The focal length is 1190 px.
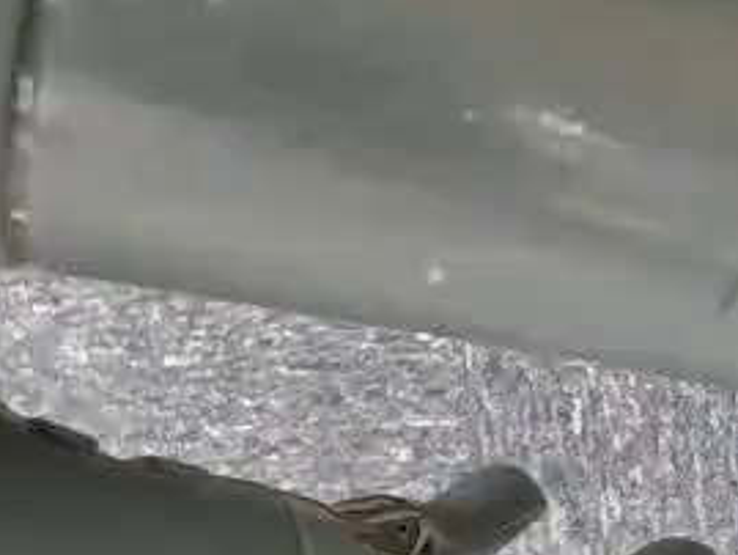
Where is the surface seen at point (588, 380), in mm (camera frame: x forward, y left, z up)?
(723, -134, -64)

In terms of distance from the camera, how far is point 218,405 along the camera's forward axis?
921 millimetres

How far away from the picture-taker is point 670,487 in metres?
0.692

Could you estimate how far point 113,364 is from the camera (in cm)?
98.7

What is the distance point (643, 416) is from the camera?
701 millimetres

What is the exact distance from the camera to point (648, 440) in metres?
0.699

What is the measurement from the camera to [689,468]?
683 mm

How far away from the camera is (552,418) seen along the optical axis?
2.430 ft

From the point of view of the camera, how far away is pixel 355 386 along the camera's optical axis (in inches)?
32.99

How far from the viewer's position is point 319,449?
33.88 inches
